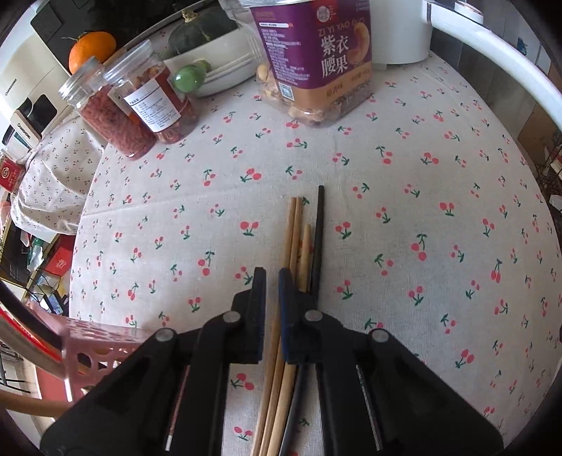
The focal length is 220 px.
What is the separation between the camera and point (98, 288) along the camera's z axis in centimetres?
17.1

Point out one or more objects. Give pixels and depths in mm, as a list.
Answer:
- chopsticks (305, 242): 133 mm

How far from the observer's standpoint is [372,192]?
0.455ft

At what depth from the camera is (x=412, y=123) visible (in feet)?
0.49

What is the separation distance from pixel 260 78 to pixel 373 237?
179 millimetres

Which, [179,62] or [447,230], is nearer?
[447,230]

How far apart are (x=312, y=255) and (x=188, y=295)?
93mm

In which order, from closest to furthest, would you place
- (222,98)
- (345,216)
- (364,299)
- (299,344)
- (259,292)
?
(299,344)
(259,292)
(364,299)
(345,216)
(222,98)

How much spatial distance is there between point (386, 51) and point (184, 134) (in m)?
0.25

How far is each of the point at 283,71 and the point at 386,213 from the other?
0.13 metres

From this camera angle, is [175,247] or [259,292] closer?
[259,292]

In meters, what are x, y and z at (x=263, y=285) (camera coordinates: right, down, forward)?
(-0.004, 0.032, 0.102)

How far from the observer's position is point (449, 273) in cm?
10.1

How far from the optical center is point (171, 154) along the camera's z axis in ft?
0.69

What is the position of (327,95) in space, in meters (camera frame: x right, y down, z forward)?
(0.044, -0.096, 0.143)

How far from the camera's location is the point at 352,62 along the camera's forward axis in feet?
0.42

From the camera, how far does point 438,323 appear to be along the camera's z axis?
9.1 centimetres

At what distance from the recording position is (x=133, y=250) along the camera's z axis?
0.570 ft
